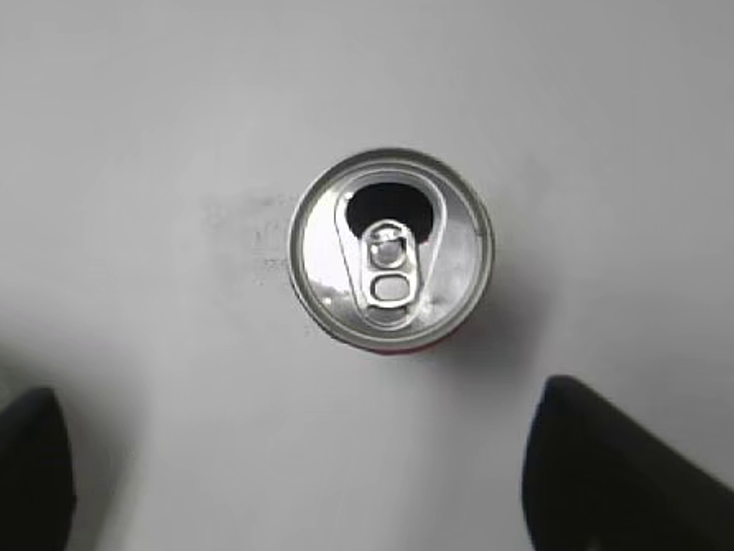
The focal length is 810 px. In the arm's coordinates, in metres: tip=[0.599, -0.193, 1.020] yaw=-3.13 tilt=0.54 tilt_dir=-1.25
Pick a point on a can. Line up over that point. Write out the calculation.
Can: pixel (390, 229)
Spot straight below the gripper: (385, 381)
Error right in the picture ≈ 0.010 m
Error up in the picture ≈ 0.047 m
Picture right, in the arm's axes = (cos(yaw), sin(yaw)) = (cos(-3.13), sin(-3.13)) = (-1.000, -0.012)
Picture up, in the arm's axes = (-sin(yaw), cos(yaw)) = (0.012, -1.000)
Move = error right × picture right + error up × picture up = 0.010 × (-1.000, -0.012) + 0.047 × (0.012, -1.000) = (-0.009, -0.047) m
Goal = tip + move = (0.599, -0.193) + (-0.009, -0.047) = (0.590, -0.240) m
Length of the move = √((-0.009)² + (-0.047)²) = 0.048 m
Lined up to begin with (within 0.02 m)? 0.048 ≥ 0.02, so no
